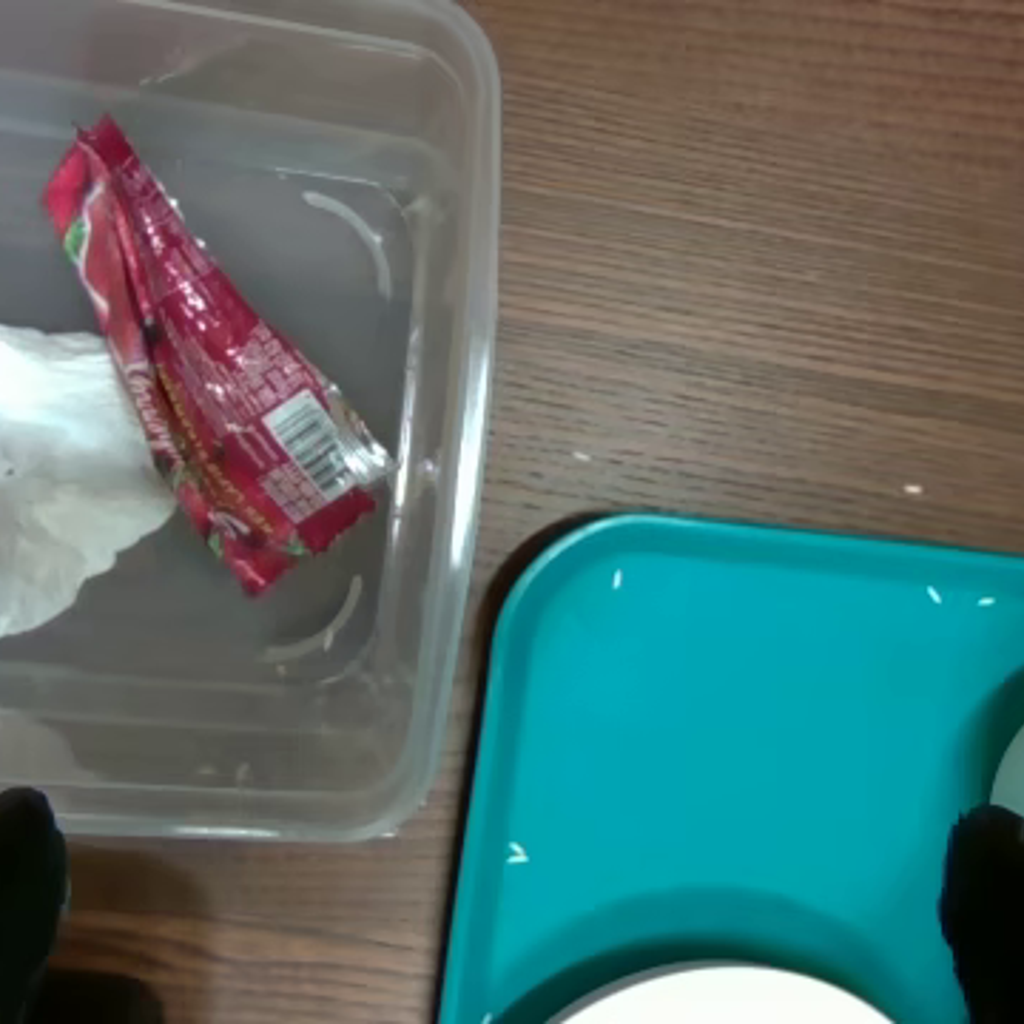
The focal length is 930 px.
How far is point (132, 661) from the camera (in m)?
0.293
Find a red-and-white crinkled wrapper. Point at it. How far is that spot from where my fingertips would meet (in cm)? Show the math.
Where the fingertips would meet: pixel (497, 841), depth ≈ 9.5 cm
Red-and-white crinkled wrapper: pixel (271, 459), depth ≈ 27.9 cm
Forward = object depth - fingertip depth = 27.9 - 9.5 = 18.4 cm
Right of the fingertips ≈ -7.0 cm
Down from the fingertips ≈ -5.0 cm
Total distance = √(forward² + right² + down²) = √(18.4² + (-7.0)² + (-5.0)²) = 20.3 cm
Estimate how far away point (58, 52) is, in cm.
26.8
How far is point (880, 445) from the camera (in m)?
0.323
